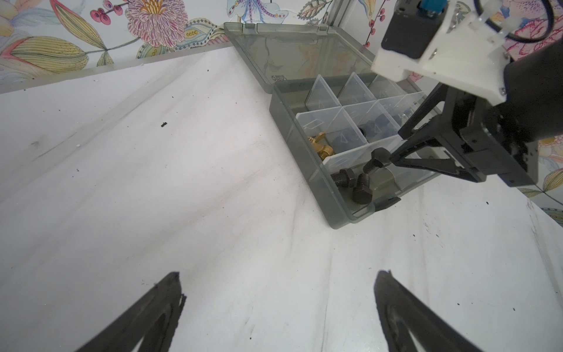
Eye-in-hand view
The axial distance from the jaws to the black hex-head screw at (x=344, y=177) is 16.7 centimeters.
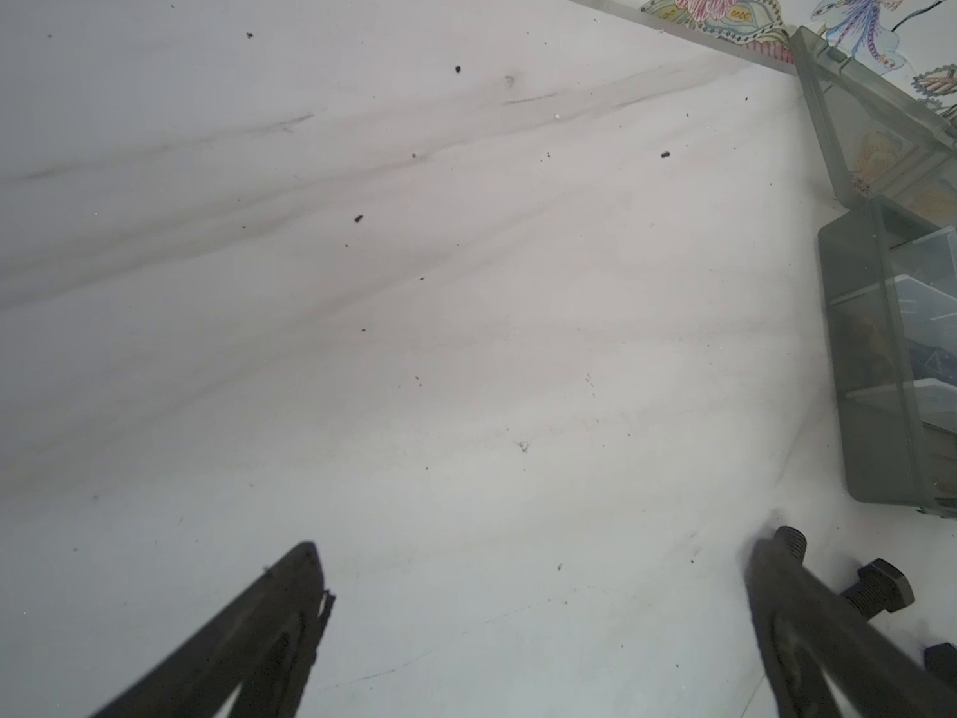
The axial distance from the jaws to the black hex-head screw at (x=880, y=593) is 8.9 centimeters.
